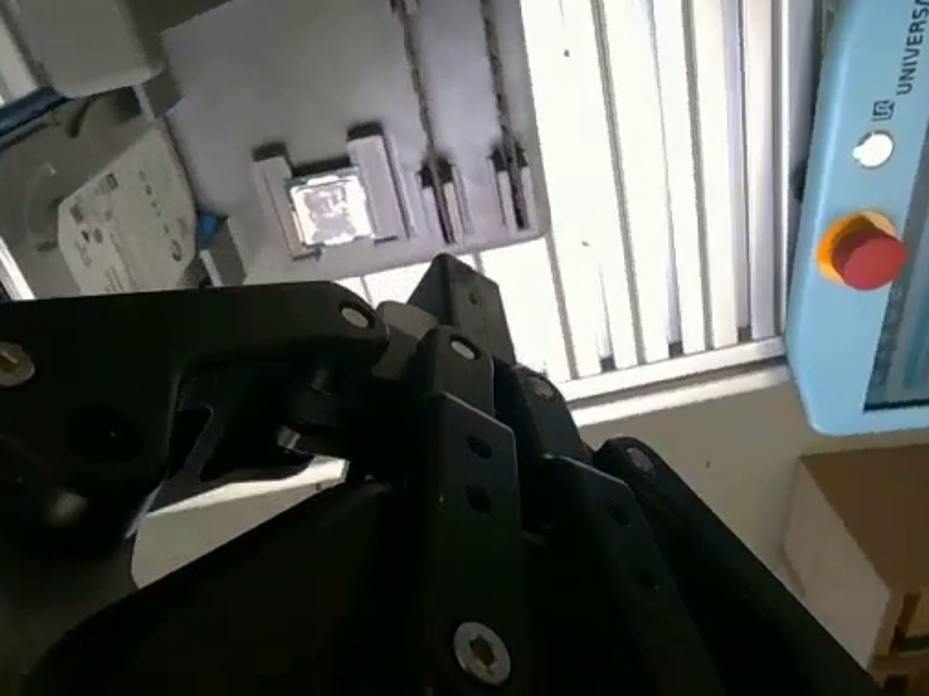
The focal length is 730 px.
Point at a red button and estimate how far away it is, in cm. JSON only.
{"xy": [867, 256], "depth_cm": 33.4}
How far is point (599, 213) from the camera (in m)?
0.379
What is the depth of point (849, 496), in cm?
114.5
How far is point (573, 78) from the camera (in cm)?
34.2
